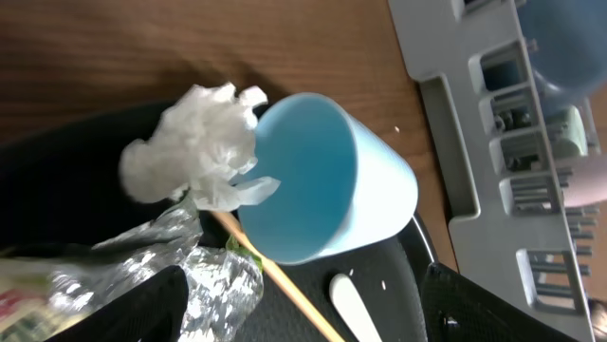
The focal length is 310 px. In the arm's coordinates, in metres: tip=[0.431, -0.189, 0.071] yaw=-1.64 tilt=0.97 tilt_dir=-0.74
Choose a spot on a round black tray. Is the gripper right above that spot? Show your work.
Round black tray: at (65, 171)
Spot straight below the gripper: (224, 270)
Offset right in the image ≈ -0.059 m
Offset up in the image ≈ 0.037 m
Image right, in the arm's axes = (cos(yaw), sin(yaw)) = (cos(-1.64), sin(-1.64)) = (-0.069, -0.998)
Image up, in the arm's axes = (-sin(yaw), cos(yaw)) = (0.998, -0.069)
Move = offset right × image right + offset up × image up = -0.059 × (-0.069, -0.998) + 0.037 × (0.998, -0.069) = (0.041, 0.056) m
Target = tip + move = (0.431, -0.189) + (0.041, 0.056) = (0.472, -0.133) m
Distance to move = √(0.041² + 0.056²) = 0.069 m
Lined up (within 0.02 m)? 0.069 ≥ 0.02, so no
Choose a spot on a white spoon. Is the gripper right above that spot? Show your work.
White spoon: at (356, 304)
Spot straight below the gripper: (224, 270)
Offset right in the image ≈ 0.109 m
Offset up in the image ≈ -0.027 m
Image right, in the arm's axes = (cos(yaw), sin(yaw)) = (cos(-1.64), sin(-1.64)) = (-0.069, -0.998)
Image up, in the arm's axes = (-sin(yaw), cos(yaw)) = (0.998, -0.069)
Move = offset right × image right + offset up × image up = 0.109 × (-0.069, -0.998) + (-0.027) × (0.998, -0.069) = (-0.034, -0.107) m
Target = tip + move = (0.431, -0.189) + (-0.034, -0.107) = (0.397, -0.296) m
Distance to move = √((-0.034)² + (-0.107)²) = 0.112 m
Lined up (within 0.02 m)? 0.112 ≥ 0.02, so no
